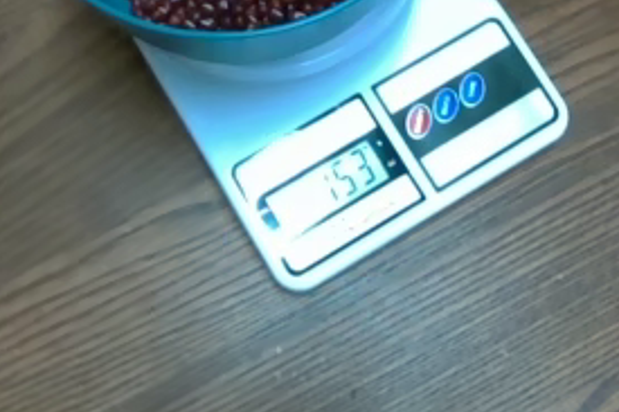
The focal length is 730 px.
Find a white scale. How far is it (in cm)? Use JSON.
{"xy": [352, 133], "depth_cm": 32.5}
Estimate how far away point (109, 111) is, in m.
0.353
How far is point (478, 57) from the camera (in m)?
0.332
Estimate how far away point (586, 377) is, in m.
0.314
